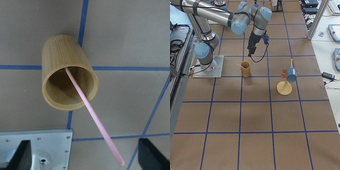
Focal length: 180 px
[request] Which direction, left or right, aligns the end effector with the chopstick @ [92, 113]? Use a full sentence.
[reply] To reach the chopstick @ [92, 113], the hand has to go right.
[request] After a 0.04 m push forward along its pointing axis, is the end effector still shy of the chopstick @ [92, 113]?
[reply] Yes
